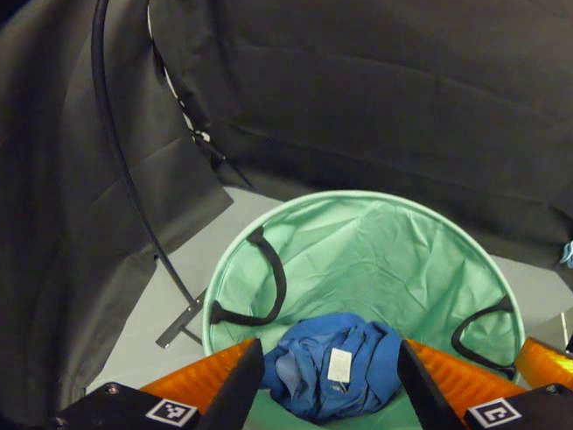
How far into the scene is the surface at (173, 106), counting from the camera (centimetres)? 69 centimetres.
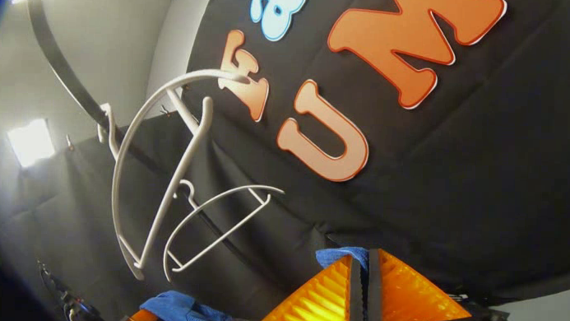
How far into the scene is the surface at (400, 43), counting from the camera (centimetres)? 51 centimetres.
